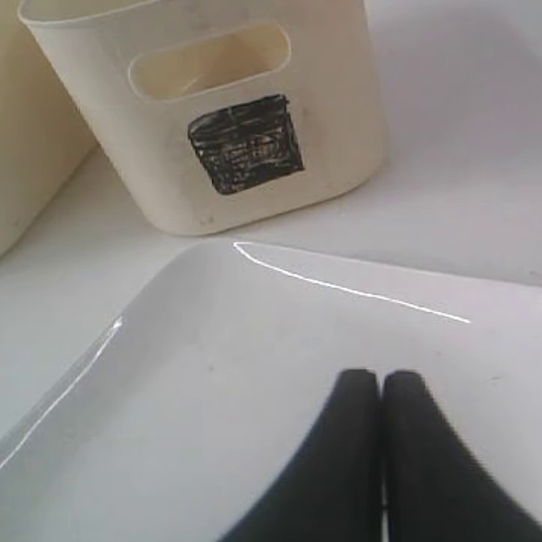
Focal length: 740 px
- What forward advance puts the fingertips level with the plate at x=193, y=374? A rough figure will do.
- 0.22 metres.
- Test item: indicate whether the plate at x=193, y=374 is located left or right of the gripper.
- Left.
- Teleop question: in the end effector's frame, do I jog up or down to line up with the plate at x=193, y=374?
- Down.
